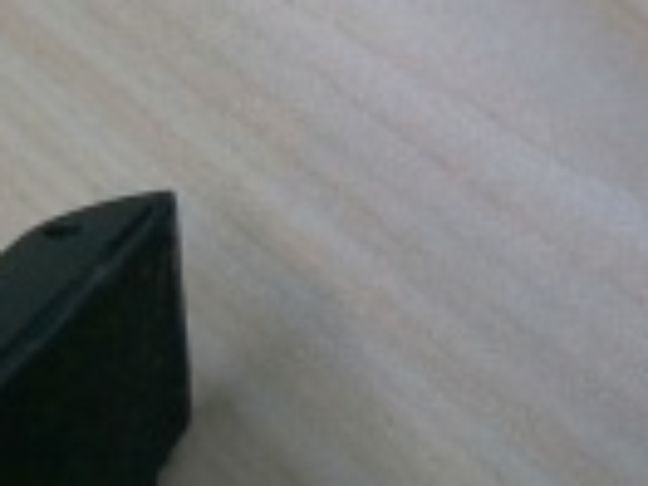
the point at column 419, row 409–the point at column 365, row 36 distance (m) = 0.044
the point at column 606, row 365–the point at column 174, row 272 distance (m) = 0.042
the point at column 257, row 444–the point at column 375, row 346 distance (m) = 0.014
